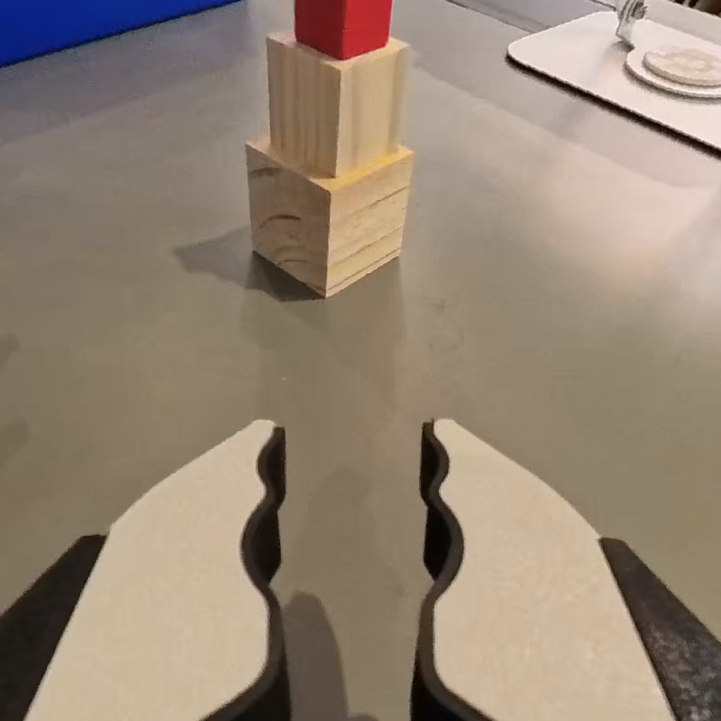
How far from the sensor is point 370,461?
22.1cm

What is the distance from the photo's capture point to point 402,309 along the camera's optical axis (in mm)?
286

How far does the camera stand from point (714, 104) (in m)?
0.471

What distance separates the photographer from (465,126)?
1.394 feet

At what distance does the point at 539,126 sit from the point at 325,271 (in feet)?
0.753

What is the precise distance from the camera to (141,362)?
9.82 inches

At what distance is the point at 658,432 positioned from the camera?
242 mm

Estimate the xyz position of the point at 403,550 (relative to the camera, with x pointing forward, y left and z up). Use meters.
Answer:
(0.194, -0.014, -0.064)

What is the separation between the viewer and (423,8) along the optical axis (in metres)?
0.577

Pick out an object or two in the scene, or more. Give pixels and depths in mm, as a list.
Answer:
- white tablet stand (686, 90): 471 mm

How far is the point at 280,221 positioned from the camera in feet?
0.939

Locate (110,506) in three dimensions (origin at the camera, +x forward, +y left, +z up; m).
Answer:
(0.199, 0.084, -0.051)
